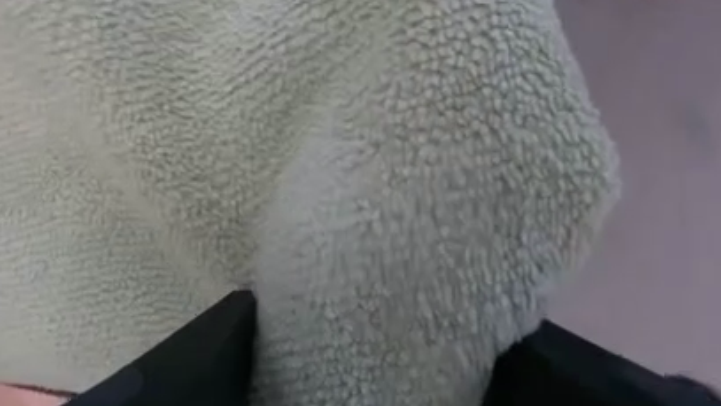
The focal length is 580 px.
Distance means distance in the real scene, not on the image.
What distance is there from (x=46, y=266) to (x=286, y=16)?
0.253 feet

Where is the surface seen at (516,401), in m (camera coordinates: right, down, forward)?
(0.022, 0.029, 0.085)

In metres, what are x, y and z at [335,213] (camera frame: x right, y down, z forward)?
(-0.004, 0.002, 0.086)

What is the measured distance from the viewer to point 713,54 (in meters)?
1.142

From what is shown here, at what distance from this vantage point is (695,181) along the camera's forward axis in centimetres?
125.6

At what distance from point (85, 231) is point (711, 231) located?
1.445 meters

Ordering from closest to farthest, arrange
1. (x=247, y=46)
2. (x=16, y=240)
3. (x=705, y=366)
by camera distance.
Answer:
(x=247, y=46) → (x=16, y=240) → (x=705, y=366)

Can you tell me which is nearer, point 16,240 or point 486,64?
point 486,64

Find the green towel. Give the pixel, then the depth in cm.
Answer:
(172, 156), 10.6 cm

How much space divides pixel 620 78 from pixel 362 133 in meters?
1.188

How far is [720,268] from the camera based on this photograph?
136.0cm

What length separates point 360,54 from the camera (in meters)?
0.087

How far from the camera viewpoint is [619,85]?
1149mm

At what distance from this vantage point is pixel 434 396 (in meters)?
0.089

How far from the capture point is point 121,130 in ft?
0.352

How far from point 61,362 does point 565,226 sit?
0.382 feet

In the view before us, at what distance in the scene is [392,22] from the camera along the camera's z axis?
8.4cm
